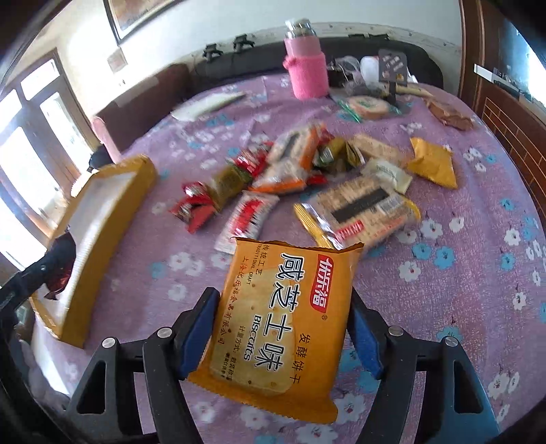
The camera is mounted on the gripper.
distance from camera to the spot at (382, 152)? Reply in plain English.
From the lens, the spot at (382, 152) is about 22.0 centimetres away.
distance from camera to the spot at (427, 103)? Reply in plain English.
From the lens, the spot at (427, 103) is about 27.9 centimetres away.
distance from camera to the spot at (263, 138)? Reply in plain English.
From the lens, the spot at (263, 138) is about 29.4 centimetres away.
